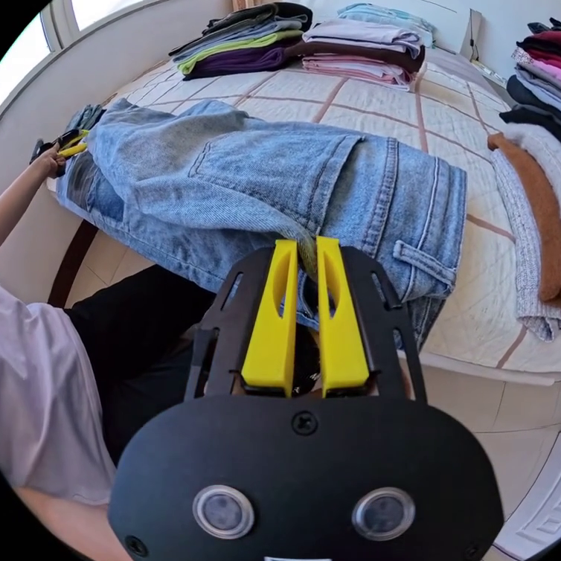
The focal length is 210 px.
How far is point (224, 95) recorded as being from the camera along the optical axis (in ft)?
1.365

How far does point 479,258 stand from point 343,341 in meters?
0.280

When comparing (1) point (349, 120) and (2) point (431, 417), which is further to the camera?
(1) point (349, 120)

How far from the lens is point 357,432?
0.043 metres

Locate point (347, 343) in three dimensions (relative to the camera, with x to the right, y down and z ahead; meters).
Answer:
(0.023, 0.022, 0.069)

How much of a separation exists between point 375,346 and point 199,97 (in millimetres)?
719

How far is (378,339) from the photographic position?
0.222ft

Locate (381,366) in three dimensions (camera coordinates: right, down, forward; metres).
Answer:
(0.033, 0.029, 0.061)

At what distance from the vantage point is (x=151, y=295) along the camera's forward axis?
45.3 centimetres

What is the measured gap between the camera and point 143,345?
41.0cm

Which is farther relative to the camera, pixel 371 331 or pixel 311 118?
pixel 311 118

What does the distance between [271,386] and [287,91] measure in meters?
0.588

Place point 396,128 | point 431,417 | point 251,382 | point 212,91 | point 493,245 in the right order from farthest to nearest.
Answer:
1. point 212,91
2. point 396,128
3. point 493,245
4. point 251,382
5. point 431,417

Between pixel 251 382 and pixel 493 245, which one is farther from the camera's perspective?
pixel 493 245

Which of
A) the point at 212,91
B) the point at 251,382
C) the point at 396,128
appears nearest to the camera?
the point at 251,382

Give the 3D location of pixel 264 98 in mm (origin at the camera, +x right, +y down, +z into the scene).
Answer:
(-52, -424, 380)

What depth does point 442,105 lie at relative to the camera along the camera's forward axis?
32.7 cm

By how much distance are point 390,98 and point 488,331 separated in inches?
21.51

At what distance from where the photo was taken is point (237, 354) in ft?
0.231

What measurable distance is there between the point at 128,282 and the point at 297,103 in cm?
57.7

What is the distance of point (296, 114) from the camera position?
33.8 centimetres

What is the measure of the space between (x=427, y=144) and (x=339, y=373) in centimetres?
43.8

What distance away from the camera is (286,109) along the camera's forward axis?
34.9 cm
